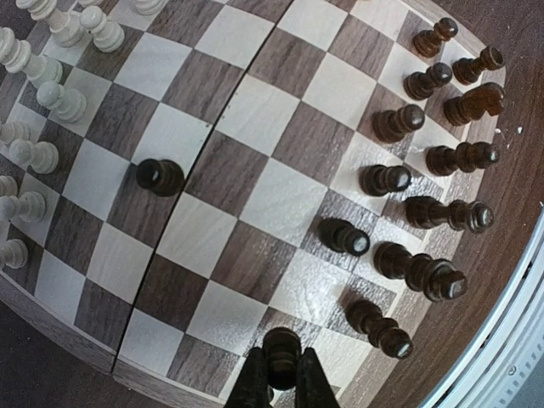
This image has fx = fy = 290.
What's the camera's distance to the spot at pixel column 325, row 278? I need it in centimetres. No need to be exact. Number only.
13
Is the spot at pixel column 382, row 12 at less than 23 cm from the camera? (yes/no)
Yes
Say the depth of the spot at pixel column 264, row 253. I need it in centimetres. No need to be exact. Number only.
13
distance from camera to the spot at pixel column 241, row 309? I need it in centimetres. No need to be exact. Number only.
13
Length of the straight line joining the spot at pixel column 241, row 309 and the spot at pixel column 301, row 257? I need it in centimetres. No need to be exact. Number only.
4
What's the distance from my viewpoint to the spot at pixel column 311, row 28? I need it in centimetres. No need to be exact. Number only.
12
